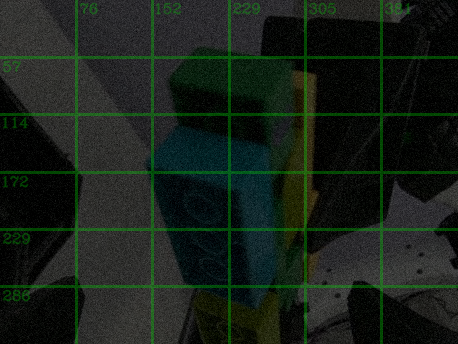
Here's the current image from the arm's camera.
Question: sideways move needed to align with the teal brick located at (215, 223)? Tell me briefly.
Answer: It comes to 1 mm to the right.

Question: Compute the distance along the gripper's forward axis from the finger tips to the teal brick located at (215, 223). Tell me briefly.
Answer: About 11 mm, forward only.

